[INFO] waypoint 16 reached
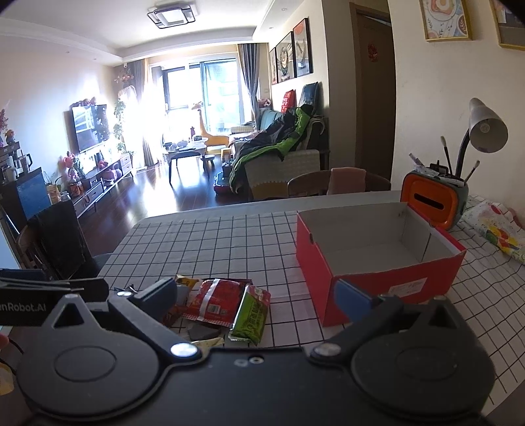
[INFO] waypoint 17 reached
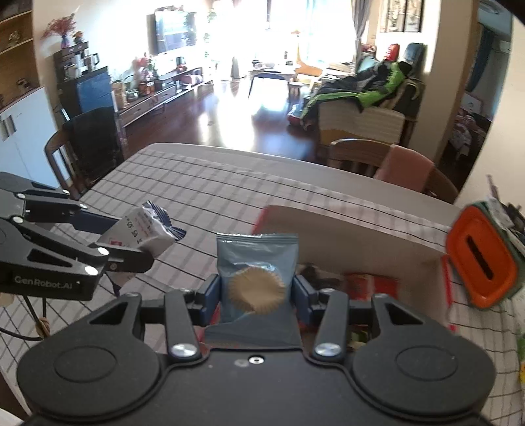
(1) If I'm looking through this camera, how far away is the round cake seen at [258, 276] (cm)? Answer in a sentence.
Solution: The camera's distance to the round cake seen at [258, 276] comes out to 14 cm.
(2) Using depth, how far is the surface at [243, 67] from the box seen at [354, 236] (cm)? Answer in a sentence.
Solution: From the surface at [243, 67] to the box seen at [354, 236] it is 483 cm.
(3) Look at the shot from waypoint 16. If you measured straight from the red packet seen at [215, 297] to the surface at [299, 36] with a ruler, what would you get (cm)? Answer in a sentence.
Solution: The real-world distance between the red packet seen at [215, 297] and the surface at [299, 36] is approximately 302 cm.
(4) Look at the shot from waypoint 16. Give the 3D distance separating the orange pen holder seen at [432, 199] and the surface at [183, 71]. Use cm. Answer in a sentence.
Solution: The vector from the orange pen holder seen at [432, 199] to the surface at [183, 71] has a length of 511 cm.
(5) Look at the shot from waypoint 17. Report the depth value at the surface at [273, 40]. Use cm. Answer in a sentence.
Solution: The depth of the surface at [273, 40] is 356 cm.
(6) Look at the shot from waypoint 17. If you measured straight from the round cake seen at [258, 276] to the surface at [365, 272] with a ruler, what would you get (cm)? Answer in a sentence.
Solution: The distance of the round cake seen at [258, 276] from the surface at [365, 272] is about 28 cm.
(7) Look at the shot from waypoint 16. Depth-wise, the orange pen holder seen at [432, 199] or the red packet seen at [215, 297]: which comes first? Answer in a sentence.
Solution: Depth-wise, of the orange pen holder seen at [432, 199] and the red packet seen at [215, 297], the nearer is the red packet.
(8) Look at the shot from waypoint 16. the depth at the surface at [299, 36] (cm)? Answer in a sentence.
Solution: The surface at [299, 36] is at a depth of 222 cm.
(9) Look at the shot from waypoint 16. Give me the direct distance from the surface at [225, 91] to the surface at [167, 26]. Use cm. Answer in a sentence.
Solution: Taking depth into account, the surface at [225, 91] and the surface at [167, 26] are 191 cm apart.
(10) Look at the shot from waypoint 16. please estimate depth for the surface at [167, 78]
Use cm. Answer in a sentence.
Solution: Relative to the camera, the surface at [167, 78] sits at a depth of 413 cm.
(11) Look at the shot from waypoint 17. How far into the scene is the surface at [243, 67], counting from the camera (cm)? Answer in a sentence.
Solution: The surface at [243, 67] appears at a camera distance of 404 cm.
